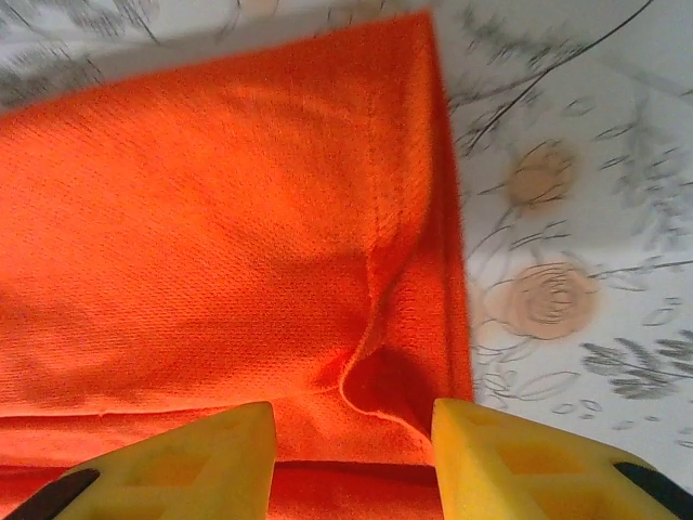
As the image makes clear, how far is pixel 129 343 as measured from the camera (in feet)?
0.441

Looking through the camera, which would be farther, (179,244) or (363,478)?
(363,478)

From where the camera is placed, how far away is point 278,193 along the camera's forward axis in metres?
0.117

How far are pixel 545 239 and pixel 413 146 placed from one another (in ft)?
0.165

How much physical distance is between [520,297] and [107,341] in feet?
0.434

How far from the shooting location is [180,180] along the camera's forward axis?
0.119m

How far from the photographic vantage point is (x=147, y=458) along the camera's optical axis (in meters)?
0.068

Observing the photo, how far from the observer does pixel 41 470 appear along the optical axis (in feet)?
0.511

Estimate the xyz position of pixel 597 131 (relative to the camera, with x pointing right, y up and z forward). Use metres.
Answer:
(0.069, 0.036, 0.116)

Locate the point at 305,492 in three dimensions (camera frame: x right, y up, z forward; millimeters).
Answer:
(-15, -81, 145)

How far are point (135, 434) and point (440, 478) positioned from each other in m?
0.108

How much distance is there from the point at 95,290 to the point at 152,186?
0.040 metres

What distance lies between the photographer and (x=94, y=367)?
13.7 cm

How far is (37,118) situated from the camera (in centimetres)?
11.4

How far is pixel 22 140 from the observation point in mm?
116

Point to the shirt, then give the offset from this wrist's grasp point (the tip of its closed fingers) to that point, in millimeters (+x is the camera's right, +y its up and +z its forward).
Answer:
(217,217), offset (-39, 48, 28)

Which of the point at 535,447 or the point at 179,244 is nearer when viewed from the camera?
the point at 535,447
